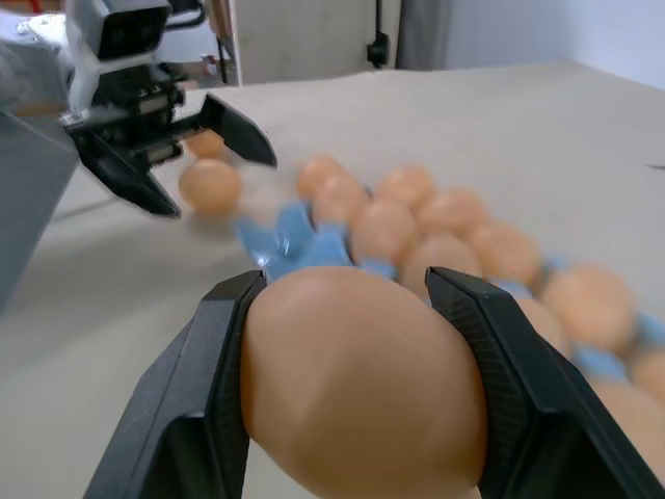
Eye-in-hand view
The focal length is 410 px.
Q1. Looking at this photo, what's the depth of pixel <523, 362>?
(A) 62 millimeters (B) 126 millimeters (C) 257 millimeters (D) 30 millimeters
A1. A

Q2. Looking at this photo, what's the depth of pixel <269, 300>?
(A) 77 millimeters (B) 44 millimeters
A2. A

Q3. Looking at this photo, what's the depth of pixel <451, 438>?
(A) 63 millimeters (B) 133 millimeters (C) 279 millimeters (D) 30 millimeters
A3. A

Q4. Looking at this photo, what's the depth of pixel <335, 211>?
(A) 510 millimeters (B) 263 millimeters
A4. B

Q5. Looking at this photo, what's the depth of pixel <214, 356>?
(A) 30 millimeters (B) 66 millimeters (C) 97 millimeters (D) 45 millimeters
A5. B

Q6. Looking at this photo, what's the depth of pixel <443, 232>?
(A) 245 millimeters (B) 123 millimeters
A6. A

